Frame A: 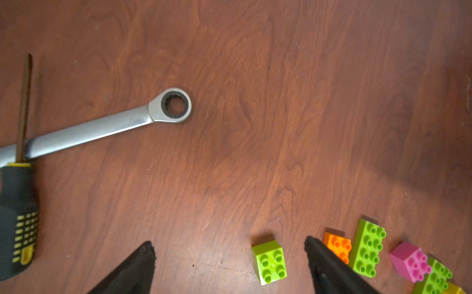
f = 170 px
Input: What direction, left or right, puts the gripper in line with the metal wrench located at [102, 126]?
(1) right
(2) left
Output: 2
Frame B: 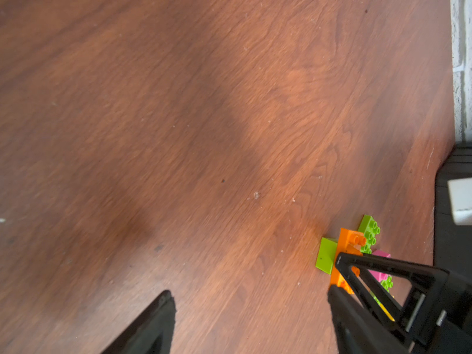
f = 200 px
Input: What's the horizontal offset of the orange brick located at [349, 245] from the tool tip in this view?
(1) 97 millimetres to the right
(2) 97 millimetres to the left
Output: 1
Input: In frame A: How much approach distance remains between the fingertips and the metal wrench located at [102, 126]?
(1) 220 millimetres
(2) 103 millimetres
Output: 2
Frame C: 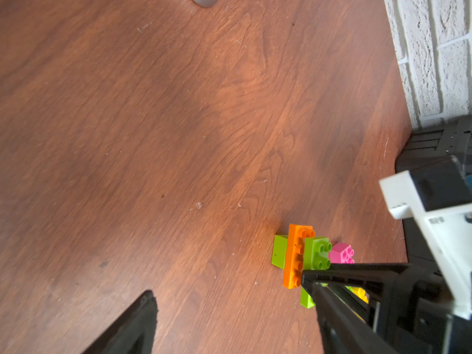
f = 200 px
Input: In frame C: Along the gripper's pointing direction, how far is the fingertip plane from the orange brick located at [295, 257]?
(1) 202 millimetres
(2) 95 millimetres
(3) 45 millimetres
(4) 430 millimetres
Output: 2
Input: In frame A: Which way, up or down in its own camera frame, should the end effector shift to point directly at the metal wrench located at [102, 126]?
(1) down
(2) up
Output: 2
